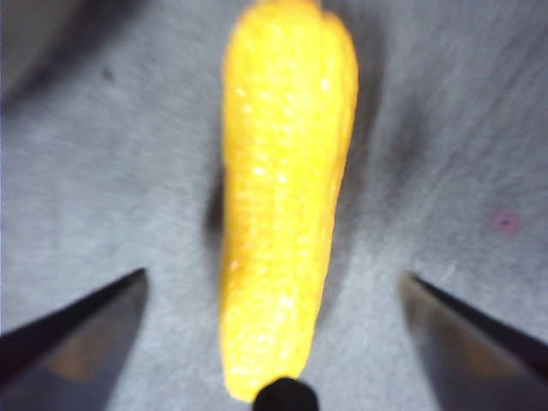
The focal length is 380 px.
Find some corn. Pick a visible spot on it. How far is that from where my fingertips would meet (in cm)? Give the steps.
Where the fingertips would meet: at (283, 297), depth ≈ 12.3 cm
Corn: at (287, 189), depth ≈ 11.5 cm
Ahead = object depth − fingertip depth = 11.5 − 12.3 = -0.8 cm
Right of the fingertips ≈ 0.1 cm
Down from the fingertips ≈ -3.4 cm
Distance = √(ahead² + right² + down²) = √((-0.8)² + 0.1² + (-3.4)²) = 3.5 cm
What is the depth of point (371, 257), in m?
0.152
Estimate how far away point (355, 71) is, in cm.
11.6
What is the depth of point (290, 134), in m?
0.112
